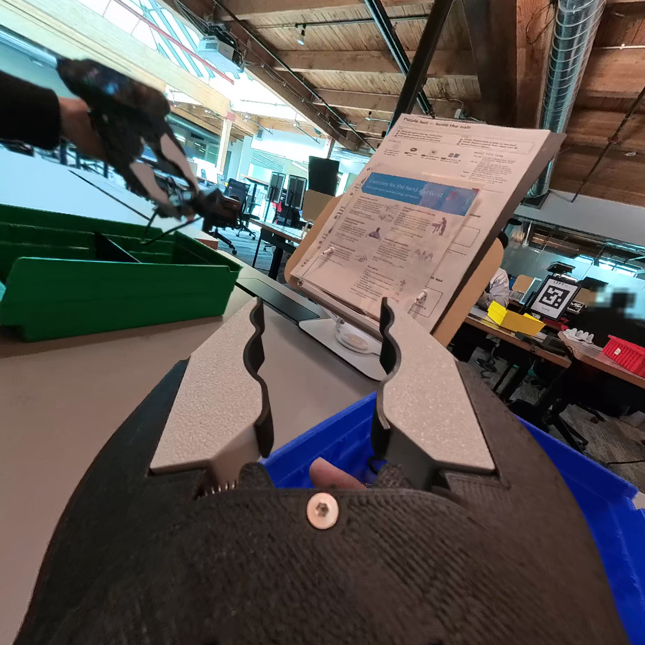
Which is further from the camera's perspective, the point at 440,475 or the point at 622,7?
the point at 622,7

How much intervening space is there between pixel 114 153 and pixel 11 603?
432mm

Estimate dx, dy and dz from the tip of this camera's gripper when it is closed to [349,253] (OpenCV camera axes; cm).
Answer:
(5.0, -11.5, 35.3)

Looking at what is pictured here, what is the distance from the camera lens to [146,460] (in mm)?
61

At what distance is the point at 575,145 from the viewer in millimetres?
4443

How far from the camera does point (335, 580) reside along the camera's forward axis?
42 mm

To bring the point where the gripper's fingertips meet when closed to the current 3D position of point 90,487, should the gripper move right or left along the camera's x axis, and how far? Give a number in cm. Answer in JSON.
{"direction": "left", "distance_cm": 4.8}

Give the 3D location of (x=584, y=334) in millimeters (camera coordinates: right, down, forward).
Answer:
(1666, 74, 1720)

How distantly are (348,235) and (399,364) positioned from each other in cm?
46.8

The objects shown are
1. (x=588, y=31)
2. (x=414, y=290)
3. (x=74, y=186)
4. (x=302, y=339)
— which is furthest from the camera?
(x=588, y=31)

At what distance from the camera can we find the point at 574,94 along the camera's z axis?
102.30 inches

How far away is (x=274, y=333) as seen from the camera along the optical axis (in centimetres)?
52.3

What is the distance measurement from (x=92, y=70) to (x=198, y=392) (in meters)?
0.428

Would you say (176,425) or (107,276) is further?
(107,276)

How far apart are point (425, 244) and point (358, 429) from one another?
0.342 m

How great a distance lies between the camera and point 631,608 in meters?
0.177

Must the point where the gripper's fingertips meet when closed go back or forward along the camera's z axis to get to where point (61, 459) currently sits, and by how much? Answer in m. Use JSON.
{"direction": "forward", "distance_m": 0.056}

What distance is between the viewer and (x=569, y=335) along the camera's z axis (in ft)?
5.615

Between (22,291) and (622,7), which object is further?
(622,7)

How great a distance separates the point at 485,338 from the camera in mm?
1602

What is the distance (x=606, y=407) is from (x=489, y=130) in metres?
2.022

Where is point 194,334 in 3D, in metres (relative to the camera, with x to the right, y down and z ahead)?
(-0.202, 0.018, 0.427)

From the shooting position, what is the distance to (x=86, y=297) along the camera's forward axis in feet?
1.034

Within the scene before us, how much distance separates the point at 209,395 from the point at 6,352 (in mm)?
355

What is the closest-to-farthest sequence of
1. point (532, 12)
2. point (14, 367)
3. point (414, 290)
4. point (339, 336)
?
point (14, 367) < point (414, 290) < point (339, 336) < point (532, 12)

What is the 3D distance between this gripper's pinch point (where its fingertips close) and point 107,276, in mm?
306

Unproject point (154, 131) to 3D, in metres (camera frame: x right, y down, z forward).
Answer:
(-0.195, -0.221, 0.313)
